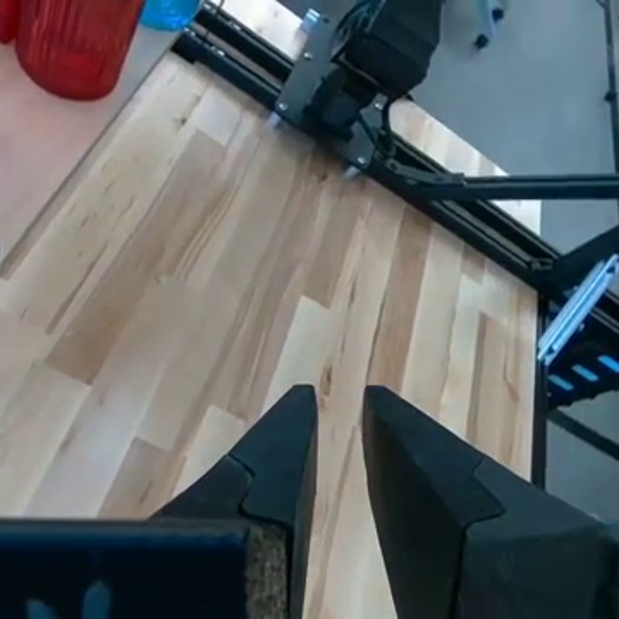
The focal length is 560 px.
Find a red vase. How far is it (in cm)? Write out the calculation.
Position in the image: (76, 33)
Edges: (18, 49), (128, 49)
Apparent size = 128 - 18 = 110 px
True size ~ 6.0 cm
Depth = focal length * true size / apparent size = 560 * 6.0 / 110 = 30.5 cm
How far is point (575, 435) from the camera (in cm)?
198.8
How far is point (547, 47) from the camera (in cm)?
333.8
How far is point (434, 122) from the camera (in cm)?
78.6
